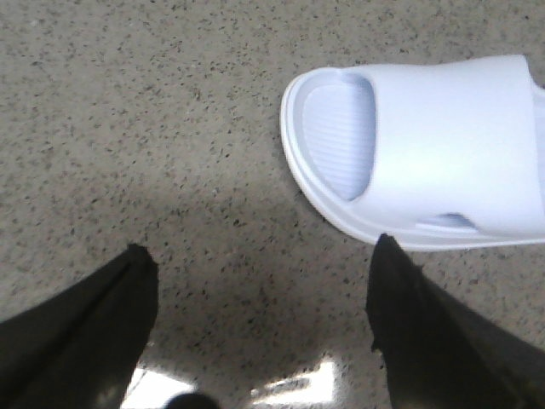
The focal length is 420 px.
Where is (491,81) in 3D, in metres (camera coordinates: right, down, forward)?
(0.108, -0.051, 0.207)

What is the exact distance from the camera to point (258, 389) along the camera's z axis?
0.209m

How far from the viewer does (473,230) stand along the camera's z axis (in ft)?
0.707

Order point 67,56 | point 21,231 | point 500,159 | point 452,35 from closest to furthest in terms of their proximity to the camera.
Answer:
point 500,159
point 21,231
point 67,56
point 452,35

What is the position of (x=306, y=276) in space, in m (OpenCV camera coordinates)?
(0.018, 0.050, 0.228)

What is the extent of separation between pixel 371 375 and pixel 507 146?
131mm

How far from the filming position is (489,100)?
20.5 centimetres

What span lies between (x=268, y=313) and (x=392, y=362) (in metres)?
0.127

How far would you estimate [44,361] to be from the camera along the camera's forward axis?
6.5cm

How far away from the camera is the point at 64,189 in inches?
9.00

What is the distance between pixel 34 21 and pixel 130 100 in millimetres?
80

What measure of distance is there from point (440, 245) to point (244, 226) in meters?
0.108

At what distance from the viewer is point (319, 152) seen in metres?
0.230

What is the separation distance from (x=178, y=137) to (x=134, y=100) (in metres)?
0.035

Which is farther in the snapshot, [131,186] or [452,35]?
[452,35]

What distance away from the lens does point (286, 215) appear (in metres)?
0.237

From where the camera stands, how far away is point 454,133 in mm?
206

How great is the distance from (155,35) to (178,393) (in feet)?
0.673

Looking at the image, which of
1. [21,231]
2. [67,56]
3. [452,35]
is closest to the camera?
[21,231]

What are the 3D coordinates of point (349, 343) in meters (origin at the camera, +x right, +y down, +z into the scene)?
(0.040, 0.083, 0.220)

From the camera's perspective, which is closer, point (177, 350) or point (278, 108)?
point (177, 350)

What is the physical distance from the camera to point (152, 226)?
227mm

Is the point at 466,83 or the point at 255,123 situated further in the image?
the point at 255,123
